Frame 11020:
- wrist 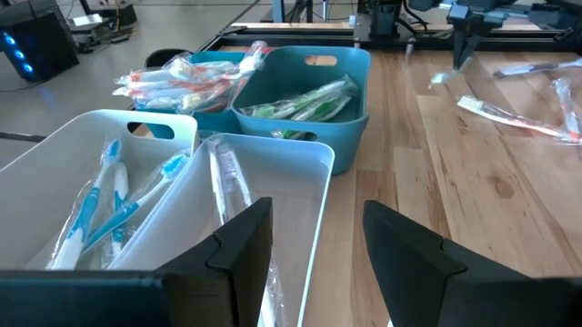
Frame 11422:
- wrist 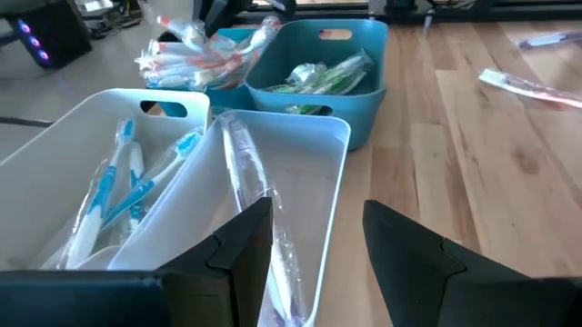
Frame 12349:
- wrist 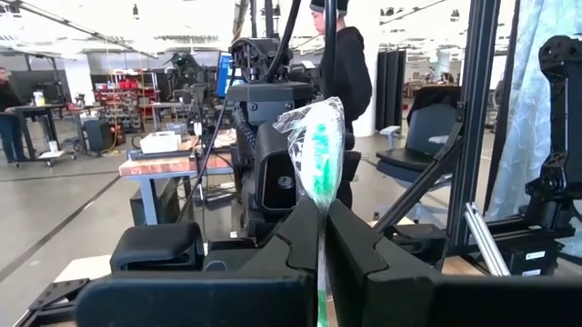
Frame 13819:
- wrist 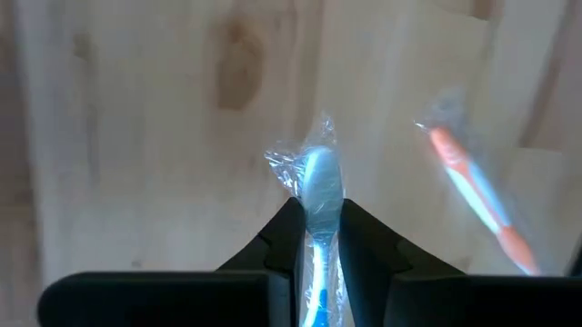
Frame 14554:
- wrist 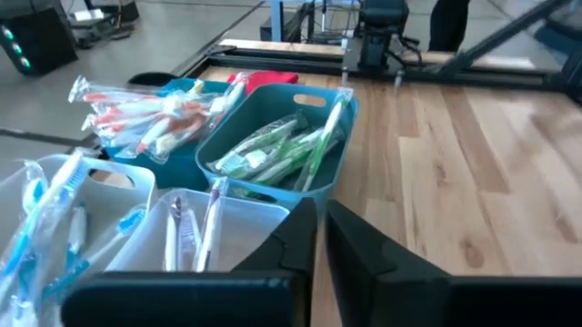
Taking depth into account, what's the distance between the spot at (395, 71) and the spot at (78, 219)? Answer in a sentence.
The distance is about 58.5 centimetres.

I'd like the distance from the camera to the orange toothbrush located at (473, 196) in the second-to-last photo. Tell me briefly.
Around 15.9 centimetres.

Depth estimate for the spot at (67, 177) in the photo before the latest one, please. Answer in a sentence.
It's about 10.1 centimetres away.

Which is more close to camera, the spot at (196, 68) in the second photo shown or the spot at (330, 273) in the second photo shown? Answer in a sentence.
The spot at (330, 273) in the second photo shown is the nearer one.

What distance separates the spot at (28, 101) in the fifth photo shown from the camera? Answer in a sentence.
I'd say 234.5 centimetres.

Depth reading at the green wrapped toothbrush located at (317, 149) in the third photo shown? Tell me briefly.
Approximately 10.1 centimetres.

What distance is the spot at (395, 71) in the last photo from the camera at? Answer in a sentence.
The depth is 60.4 centimetres.

